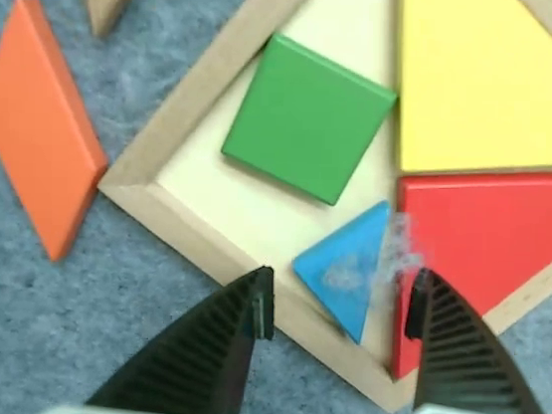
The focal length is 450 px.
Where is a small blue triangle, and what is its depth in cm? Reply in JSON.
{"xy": [336, 268], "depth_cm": 12.7}
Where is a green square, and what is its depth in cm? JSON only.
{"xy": [309, 116], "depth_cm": 11.8}
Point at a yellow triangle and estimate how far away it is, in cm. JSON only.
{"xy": [495, 97], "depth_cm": 11.6}
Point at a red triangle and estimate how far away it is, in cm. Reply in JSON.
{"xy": [486, 231], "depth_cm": 12.8}
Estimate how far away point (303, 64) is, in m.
0.114
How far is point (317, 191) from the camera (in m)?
0.125
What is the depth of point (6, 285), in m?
0.149
